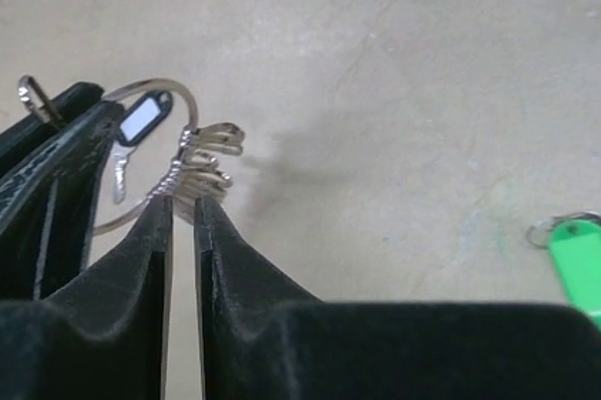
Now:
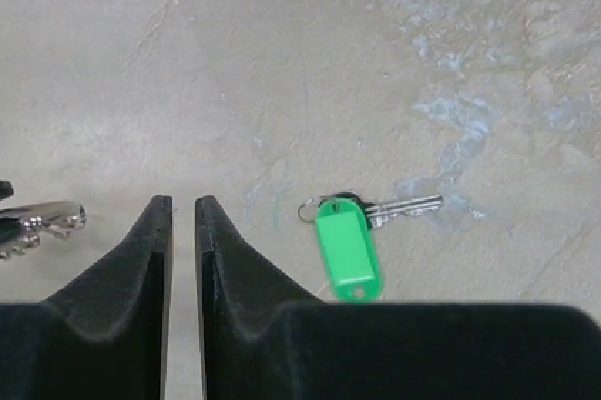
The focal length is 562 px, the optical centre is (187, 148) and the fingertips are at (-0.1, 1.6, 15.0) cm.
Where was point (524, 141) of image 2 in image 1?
out of view
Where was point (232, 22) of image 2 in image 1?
[433, 47]
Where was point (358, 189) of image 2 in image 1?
[599, 209]
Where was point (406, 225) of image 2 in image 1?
out of view
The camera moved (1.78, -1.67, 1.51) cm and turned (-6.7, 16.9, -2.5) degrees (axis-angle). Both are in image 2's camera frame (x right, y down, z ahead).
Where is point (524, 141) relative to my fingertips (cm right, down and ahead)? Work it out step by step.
Same point in image 1: out of view, so can't triangulate
Depth by eye ≈ 23.3 cm
Right of the camera ≈ 14.2 cm
Down from the camera ≈ -0.3 cm
From the fingertips = (right, down, depth) - fingertips = (14.2, -0.3, 23.3) - (-0.1, 1.6, 15.0) = (14.3, -1.9, 8.3) cm
Between the fingers? no
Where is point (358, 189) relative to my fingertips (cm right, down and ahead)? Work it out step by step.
Same point in image 1: (599, 209)
Lens distortion: small
Without the rotation = (599, 209) rotated by (6.7, -16.9, 2.5) degrees = (381, 151)
Parallax in y = 151 - 189 = -38 px
Pixels from centre = 151 - 148 = 3 px
Depth = (focal length * move down - pixels from centre * move ahead) / parallax = (562 * (-1.67) - 3 * 1.51) / (-38) = (-938.54 - 4.53) / (-38) = -943.07 / (-38) = 24.8 cm
Right of the camera = (x - centre x) * depth / focal length = (358 - 187) * 24.8 / 562 = 7.5 cm
Down from the camera = (y - centre y) * depth / focal length = (189 - 148) * 24.8 / 562 = 1.8 cm
From the fingertips = (right, down, depth) - fingertips = (7.5, 1.8, 24.8) - (-0.1, 1.6, 15.0) = (7.6, 0.2, 9.8) cm
Between the fingers? no
